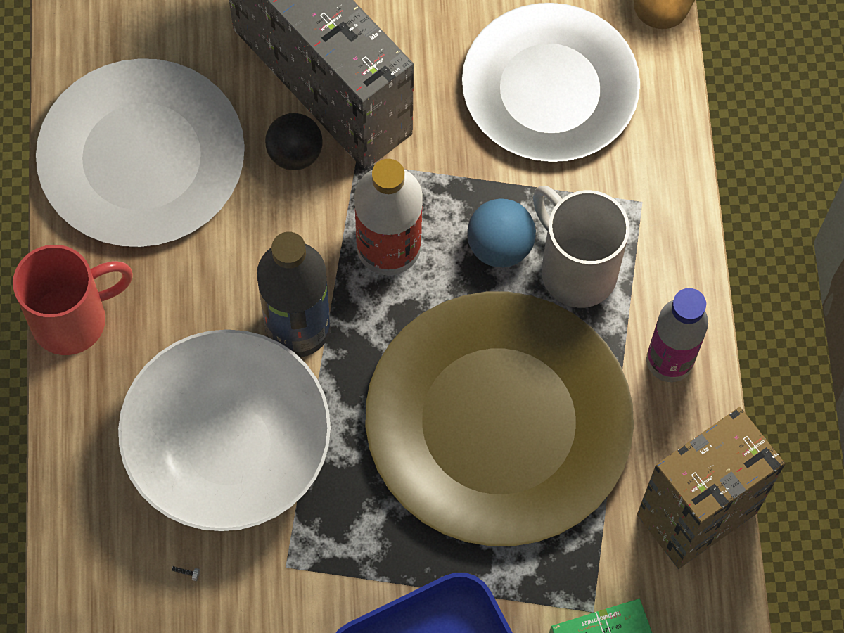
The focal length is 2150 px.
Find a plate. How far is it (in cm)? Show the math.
Position in the image: (551, 81)
Edges: (462, 82), (639, 82)
Size in pixels = 639 - 462 = 177 px
Physical size ~ 17.9 cm
Depth = focal length * physical size / size in pixels = 2150 * 17.9 / 177 = 217.4 cm
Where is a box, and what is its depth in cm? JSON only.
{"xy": [709, 487], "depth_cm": 186.8}
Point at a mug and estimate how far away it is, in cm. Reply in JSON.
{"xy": [60, 290], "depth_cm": 209.5}
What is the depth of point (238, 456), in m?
2.036
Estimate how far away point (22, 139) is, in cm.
306.6
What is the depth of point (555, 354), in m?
2.072
